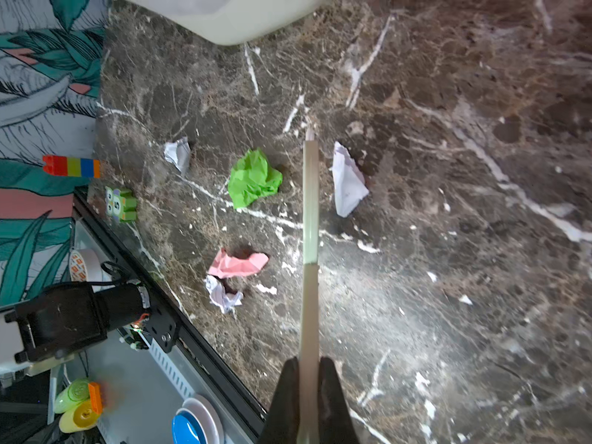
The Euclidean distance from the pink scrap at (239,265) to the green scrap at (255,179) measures 0.10 metres.
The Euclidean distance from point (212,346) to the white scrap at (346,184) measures 0.30 metres.
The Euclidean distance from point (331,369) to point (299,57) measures 0.26 metres.
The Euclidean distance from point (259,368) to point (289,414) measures 0.29 metres.
